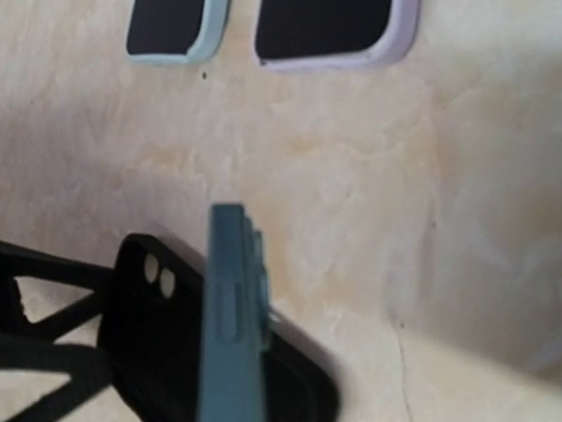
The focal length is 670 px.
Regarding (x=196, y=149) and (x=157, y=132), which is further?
(x=157, y=132)

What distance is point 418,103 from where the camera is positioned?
21.7 centimetres

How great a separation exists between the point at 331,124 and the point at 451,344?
0.303ft

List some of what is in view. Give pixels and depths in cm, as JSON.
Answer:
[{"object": "case", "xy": [153, 357], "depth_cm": 30.4}, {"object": "phone", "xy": [233, 383], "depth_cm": 8.0}]

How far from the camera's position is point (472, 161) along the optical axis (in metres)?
0.199

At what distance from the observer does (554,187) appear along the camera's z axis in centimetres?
17.9

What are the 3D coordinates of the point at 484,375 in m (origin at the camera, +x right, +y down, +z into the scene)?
(0.059, 0.047, 0.186)

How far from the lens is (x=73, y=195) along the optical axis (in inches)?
15.65

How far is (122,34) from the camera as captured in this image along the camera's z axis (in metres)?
0.377

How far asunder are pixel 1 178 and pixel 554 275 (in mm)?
444

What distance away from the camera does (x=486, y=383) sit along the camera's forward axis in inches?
7.30

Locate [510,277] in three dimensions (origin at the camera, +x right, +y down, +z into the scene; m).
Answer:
(0.065, 0.019, 0.185)

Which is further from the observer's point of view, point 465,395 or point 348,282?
point 348,282

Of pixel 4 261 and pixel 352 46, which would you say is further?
pixel 4 261

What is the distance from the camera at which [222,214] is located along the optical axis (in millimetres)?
132

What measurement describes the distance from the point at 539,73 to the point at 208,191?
0.156m

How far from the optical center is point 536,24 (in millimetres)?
188

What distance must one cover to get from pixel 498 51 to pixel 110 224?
0.769 feet
